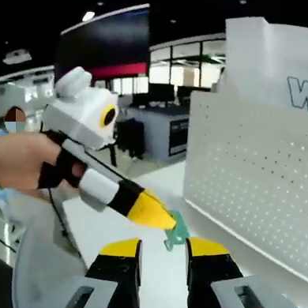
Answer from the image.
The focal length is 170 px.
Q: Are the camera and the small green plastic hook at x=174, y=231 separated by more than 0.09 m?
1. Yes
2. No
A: 1
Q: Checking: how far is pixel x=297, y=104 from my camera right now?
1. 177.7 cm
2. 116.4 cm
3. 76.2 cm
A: 1
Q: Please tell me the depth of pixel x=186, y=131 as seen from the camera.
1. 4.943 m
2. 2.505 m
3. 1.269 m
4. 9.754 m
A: 2
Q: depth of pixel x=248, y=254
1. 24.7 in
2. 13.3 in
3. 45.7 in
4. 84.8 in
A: 2
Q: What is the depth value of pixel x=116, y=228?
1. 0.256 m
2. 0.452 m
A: 2
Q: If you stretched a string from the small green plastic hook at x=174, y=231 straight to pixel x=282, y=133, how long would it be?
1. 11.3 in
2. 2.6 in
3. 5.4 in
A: 1
